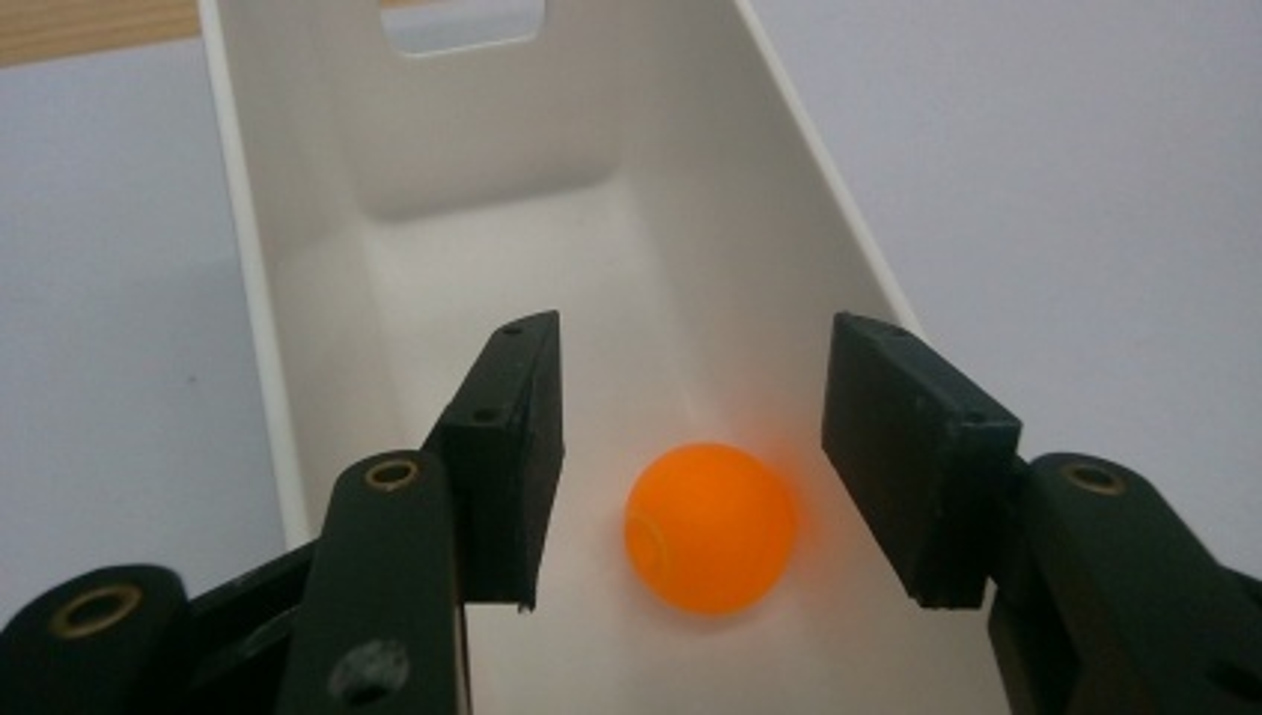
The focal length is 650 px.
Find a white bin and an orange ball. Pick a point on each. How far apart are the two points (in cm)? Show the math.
White bin: pixel (775, 224), depth ≈ 13.7 cm
Orange ball: pixel (709, 525), depth ≈ 15.9 cm
Difference across the image ≈ 7.0 cm
Depth difference = 15.9 - 13.7 = 2.2 cm
Total distance = √(difference across the image² + depth difference²) = √(7.0² + 2.2²) = 7.3 cm
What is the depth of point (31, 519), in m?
0.176
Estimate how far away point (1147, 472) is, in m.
0.205
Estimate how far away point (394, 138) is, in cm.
18.3
